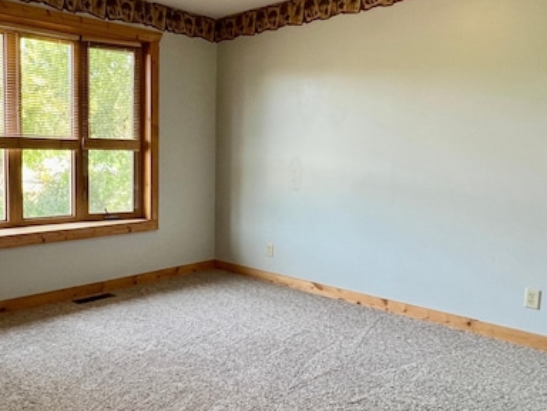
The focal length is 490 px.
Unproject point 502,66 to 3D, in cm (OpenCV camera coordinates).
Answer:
(145, -90, 329)

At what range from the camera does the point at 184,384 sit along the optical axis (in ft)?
8.27

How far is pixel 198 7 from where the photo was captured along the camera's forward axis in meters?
4.40

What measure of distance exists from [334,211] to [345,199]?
158mm

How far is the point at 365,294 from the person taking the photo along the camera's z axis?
4035 millimetres

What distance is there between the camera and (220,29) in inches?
189

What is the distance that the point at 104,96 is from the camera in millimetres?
4111

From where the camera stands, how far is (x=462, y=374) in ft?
9.36

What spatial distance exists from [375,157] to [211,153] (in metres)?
1.77

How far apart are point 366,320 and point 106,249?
221cm

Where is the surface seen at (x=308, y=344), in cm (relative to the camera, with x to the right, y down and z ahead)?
(21, 87, 316)

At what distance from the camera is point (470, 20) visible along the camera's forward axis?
3.39 metres

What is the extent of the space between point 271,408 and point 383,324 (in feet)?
4.87

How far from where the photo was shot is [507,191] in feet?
11.0

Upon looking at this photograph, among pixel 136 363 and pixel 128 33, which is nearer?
pixel 136 363

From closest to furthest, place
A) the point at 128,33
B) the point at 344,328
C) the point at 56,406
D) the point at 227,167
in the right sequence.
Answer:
1. the point at 56,406
2. the point at 344,328
3. the point at 128,33
4. the point at 227,167

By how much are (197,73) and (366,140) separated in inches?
72.7

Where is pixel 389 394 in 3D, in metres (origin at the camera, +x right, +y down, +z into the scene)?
(0.57, 0.94, 2.57)

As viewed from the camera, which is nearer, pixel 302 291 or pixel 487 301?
pixel 487 301

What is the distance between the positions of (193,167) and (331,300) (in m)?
1.83

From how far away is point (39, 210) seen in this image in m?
3.78

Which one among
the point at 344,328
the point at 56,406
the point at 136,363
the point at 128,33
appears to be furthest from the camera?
the point at 128,33

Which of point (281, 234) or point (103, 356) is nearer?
point (103, 356)
